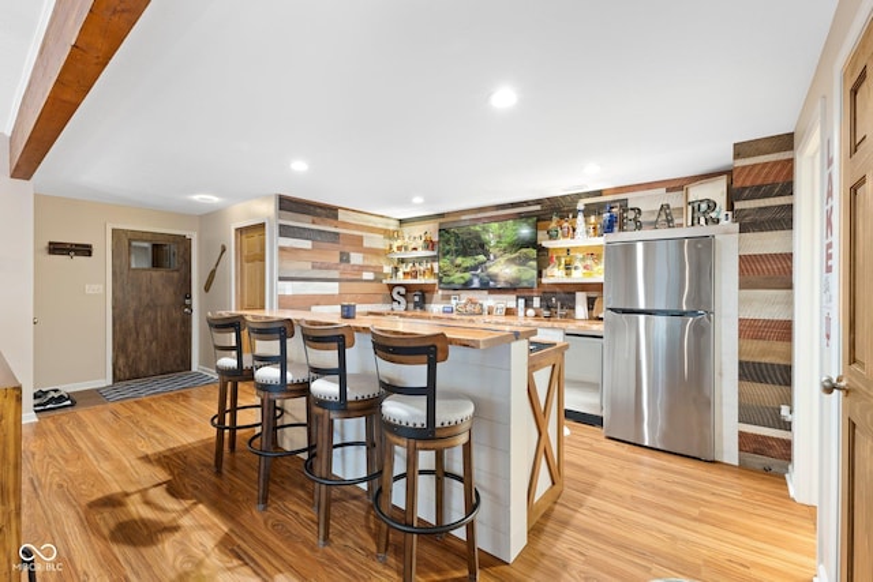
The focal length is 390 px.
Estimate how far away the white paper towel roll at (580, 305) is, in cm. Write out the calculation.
Edge pixels: (581, 291), (581, 319)
Physical size: about 30.6 cm
Size in the image = 319 - 291 = 28 px
Depth = focal length * physical size / size in the image = 390 * 30.6 / 28 = 426.2 cm
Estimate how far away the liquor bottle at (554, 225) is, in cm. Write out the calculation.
Edge pixels: (556, 214), (549, 240)
Physical size: about 30.0 cm
Size in the image = sqrt((556 - 549)^2 + (240 - 214)^2) = 27 px
Depth = focal length * physical size / size in the image = 390 * 30.0 / 27 = 433.3 cm
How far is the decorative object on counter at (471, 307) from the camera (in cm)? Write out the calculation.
Edge pixels: (454, 306), (483, 306)
Physical size: about 37.3 cm
Size in the image = 483 - 454 = 29 px
Depth = focal length * physical size / size in the image = 390 * 37.3 / 29 = 501.6 cm
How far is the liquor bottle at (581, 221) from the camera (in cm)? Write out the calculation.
Edge pixels: (581, 208), (581, 238)
Physical size: about 32.4 cm
Size in the image = 238 - 208 = 30 px
Depth = focal length * physical size / size in the image = 390 * 32.4 / 30 = 421.2 cm
